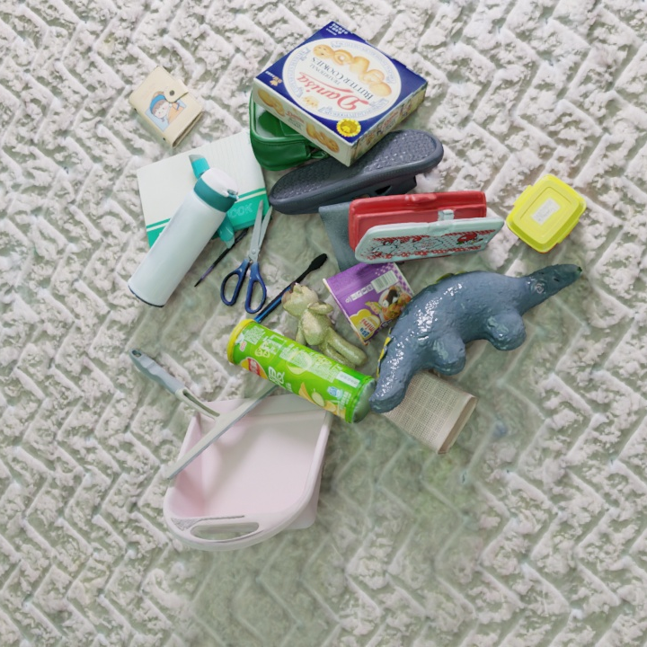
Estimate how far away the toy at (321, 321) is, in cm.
119.4
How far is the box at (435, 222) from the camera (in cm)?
109.9
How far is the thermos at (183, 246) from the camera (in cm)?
123.5
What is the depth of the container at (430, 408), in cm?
112.7
